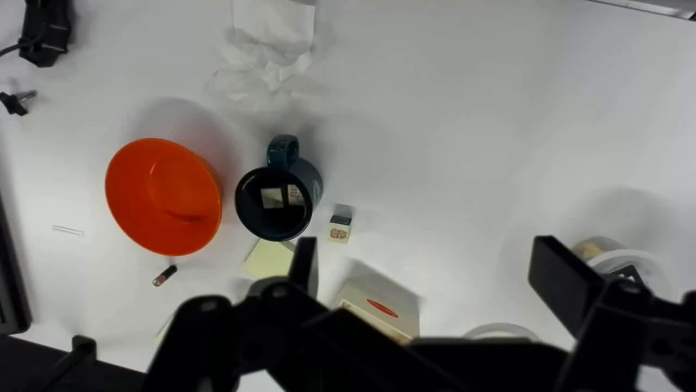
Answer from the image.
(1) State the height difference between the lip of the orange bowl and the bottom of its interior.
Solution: 52 mm.
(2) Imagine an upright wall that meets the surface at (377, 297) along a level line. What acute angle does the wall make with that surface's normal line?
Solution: 85°.
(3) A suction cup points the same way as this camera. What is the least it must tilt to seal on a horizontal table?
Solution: 21°.
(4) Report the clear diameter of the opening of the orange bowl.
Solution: 159 mm.
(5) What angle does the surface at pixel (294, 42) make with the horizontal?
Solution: 3°.
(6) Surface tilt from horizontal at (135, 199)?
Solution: 61°.
